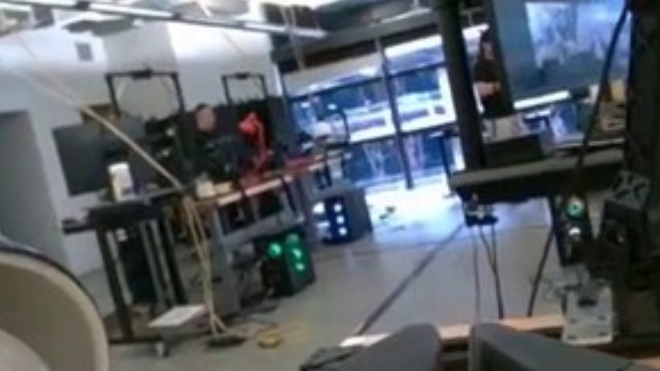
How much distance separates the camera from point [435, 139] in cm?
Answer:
503 cm
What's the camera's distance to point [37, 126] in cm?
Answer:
547 cm
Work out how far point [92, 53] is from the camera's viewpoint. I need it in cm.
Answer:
542 cm
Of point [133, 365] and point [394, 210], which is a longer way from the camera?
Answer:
point [394, 210]
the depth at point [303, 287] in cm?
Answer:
502 cm
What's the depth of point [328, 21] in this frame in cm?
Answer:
530 cm
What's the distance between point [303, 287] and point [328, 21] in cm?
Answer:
188 cm
